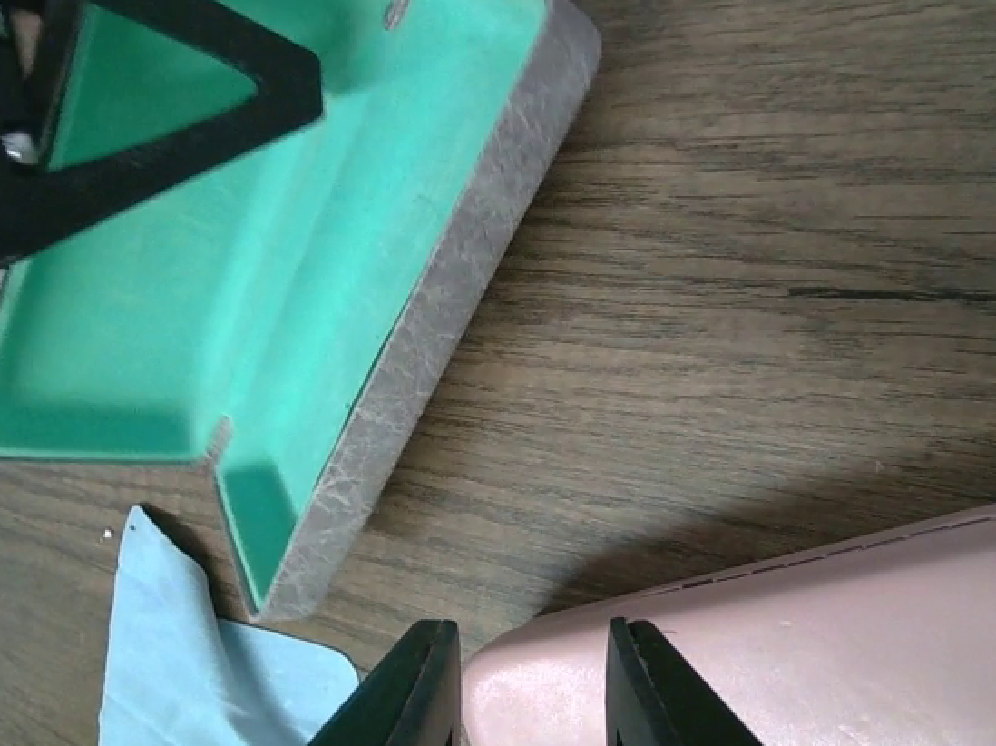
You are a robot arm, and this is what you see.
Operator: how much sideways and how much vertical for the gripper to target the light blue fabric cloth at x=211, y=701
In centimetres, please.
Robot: left 11.5 centimeters, down 13.3 centimeters
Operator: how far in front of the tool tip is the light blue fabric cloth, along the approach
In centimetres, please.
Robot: approximately 11.2 centimeters
